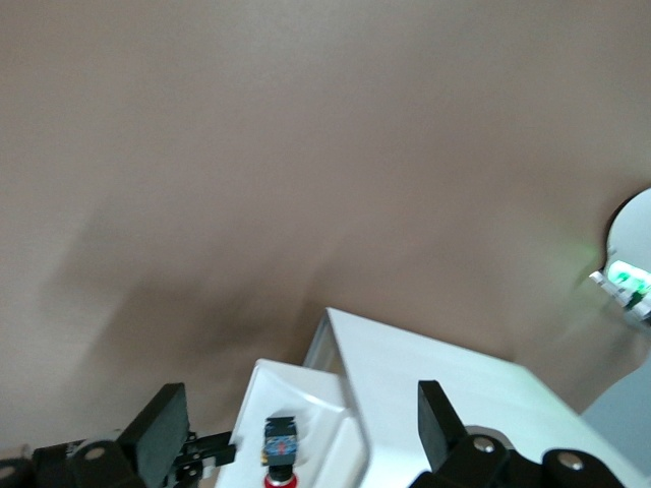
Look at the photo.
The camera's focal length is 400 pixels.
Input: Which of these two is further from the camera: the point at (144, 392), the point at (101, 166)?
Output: the point at (144, 392)
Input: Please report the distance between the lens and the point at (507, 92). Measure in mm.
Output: 520 mm
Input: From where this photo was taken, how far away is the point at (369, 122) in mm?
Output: 508 mm
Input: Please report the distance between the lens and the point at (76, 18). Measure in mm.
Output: 432 mm
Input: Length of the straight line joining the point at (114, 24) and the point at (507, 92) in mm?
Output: 487 mm
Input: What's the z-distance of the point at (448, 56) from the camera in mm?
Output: 496 mm
